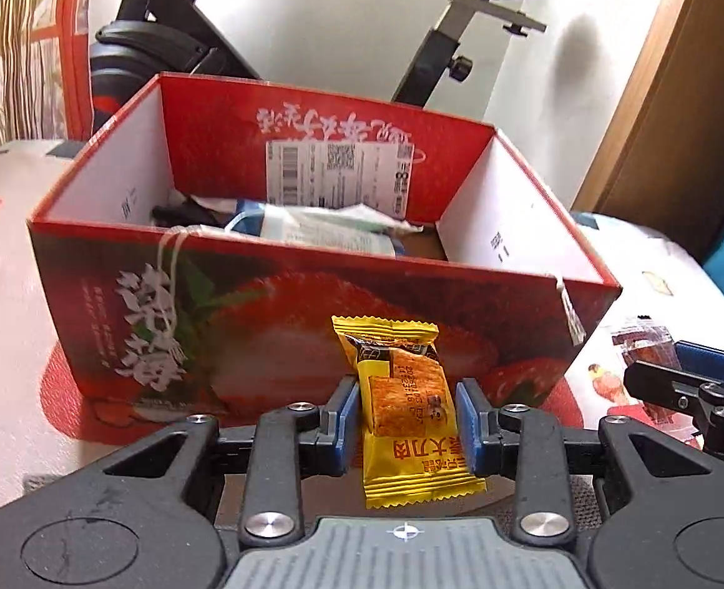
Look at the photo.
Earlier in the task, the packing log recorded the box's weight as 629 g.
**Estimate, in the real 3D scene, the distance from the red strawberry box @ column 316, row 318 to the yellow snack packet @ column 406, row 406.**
8.5 centimeters

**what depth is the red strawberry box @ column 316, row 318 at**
21.9 centimeters

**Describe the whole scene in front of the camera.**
A gripper with dark jaws and blue pads holds a small yellow and orange packet in front of an open red box with strawberry pictures and white Chinese lettering. The box has some items inside and stands on a light surface with a colourful pattern. Behind it are a pale wall, some black and grey equipment and a brown wooden panel.

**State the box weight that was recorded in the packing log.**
629 g

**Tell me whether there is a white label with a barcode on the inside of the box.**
Yes, there is.

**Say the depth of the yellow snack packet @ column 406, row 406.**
14.5 centimeters

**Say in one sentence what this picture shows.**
A gripper is holding a small yellow packet in front of an open red box printed with strawberries.

